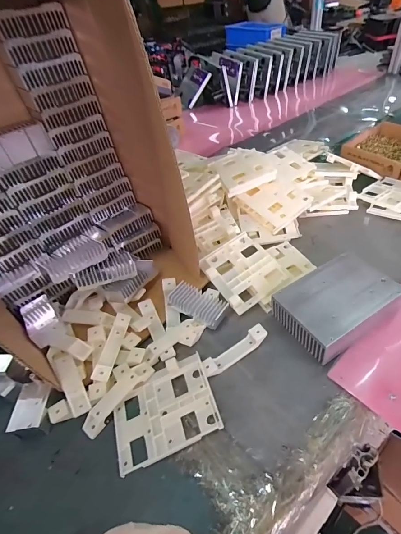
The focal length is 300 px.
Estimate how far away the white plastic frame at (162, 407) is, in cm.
39.9
